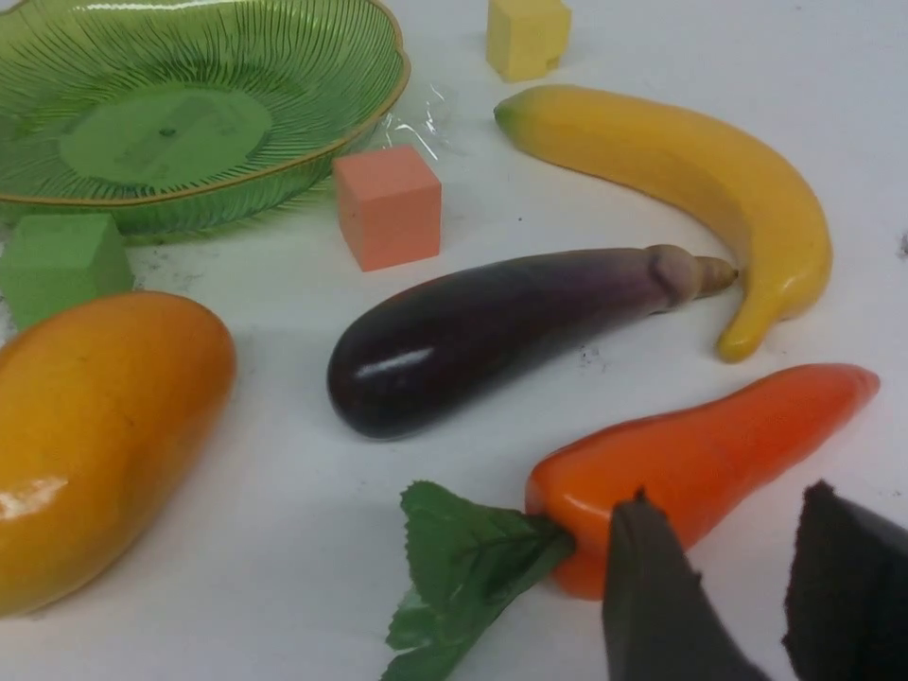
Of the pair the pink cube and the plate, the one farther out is the plate.
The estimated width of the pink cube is two inches.
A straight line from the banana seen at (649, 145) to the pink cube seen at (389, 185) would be five inches long.
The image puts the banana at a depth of fourteen inches.
